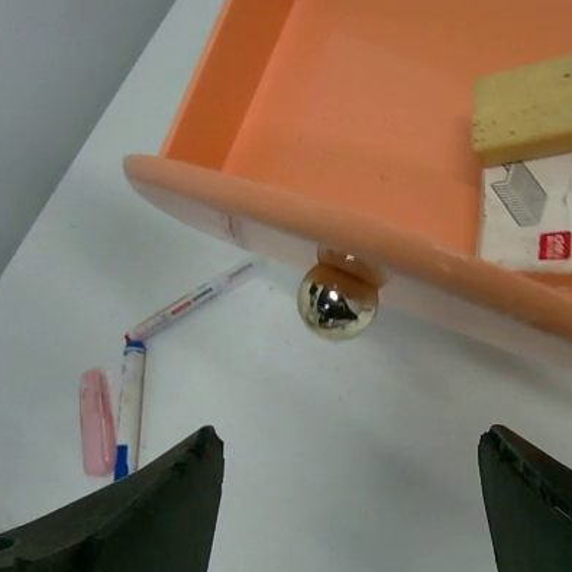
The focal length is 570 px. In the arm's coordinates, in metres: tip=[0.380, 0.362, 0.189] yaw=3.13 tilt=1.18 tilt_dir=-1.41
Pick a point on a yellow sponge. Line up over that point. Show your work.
Yellow sponge: at (539, 110)
Where the gripper would land: (493, 486)
Offset right in the picture ≈ 0.056 m
Offset up in the picture ≈ 0.081 m
Picture right, in the arm's axes = (cos(yaw), sin(yaw)) = (cos(3.13), sin(3.13)) = (-1.000, 0.012)
Picture up, in the arm's axes = (-sin(yaw), cos(yaw)) = (-0.012, -1.000)
Move = offset right · picture right + offset up · picture up = 0.056 · (-1.000, 0.012) + 0.081 · (-0.012, -1.000) = (-0.057, -0.080) m
Target = tip + move = (0.380, 0.362) + (-0.057, -0.080) = (0.323, 0.282) m
Length of the move = √((-0.057)² + (-0.080)²) = 0.098 m
Lined up before the move (within 0.02 m)? 0.098 ≥ 0.02, so no
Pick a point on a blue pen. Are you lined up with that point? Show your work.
Blue pen: at (133, 359)
Where the gripper would land: (493, 486)
Offset right in the picture ≈ -0.264 m
Offset up in the picture ≈ 0.105 m
Picture right, in the arm's axes = (cos(yaw), sin(yaw)) = (cos(3.13), sin(3.13)) = (-1.000, 0.012)
Picture up, in the arm's axes = (-sin(yaw), cos(yaw)) = (-0.012, -1.000)
Move = offset right · picture right + offset up · picture up = -0.264 · (-1.000, 0.012) + 0.105 · (-0.012, -1.000) = (0.263, -0.108) m
Target = tip + move = (0.380, 0.362) + (0.263, -0.108) = (0.643, 0.254) m
Length of the move = √(0.263² + (-0.108)²) = 0.284 m
Lined up (within 0.02 m)? 0.284 ≥ 0.02, so no
